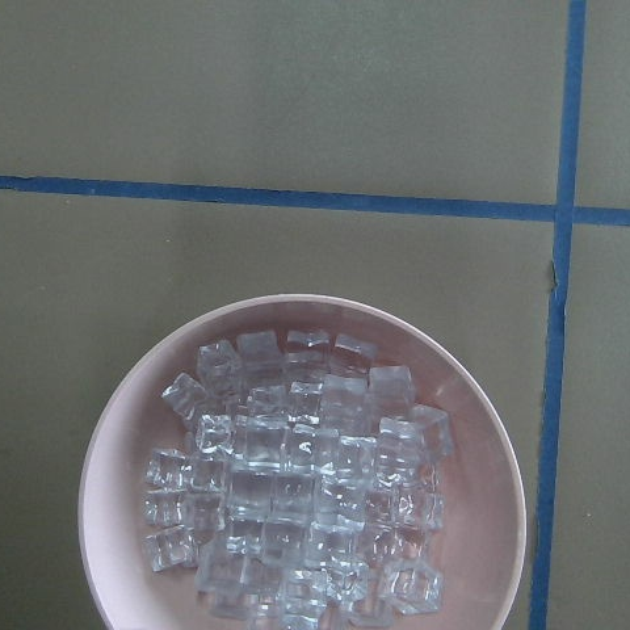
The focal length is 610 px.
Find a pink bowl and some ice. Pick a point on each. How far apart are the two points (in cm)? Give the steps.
Pink bowl: at (478, 558), depth ≈ 29.9 cm
Ice: at (168, 547), depth ≈ 32.8 cm
Gap in the image plane ≈ 15.8 cm
Depth gap = 32.8 - 29.9 = 2.9 cm
Straight-line distance = sqrt(gap in the image plane^2 + depth gap^2) = sqrt(15.8^2 + 2.9^2) = 16.1 cm
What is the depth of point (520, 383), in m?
0.364
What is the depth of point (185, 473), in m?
0.332
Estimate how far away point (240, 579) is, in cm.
32.3
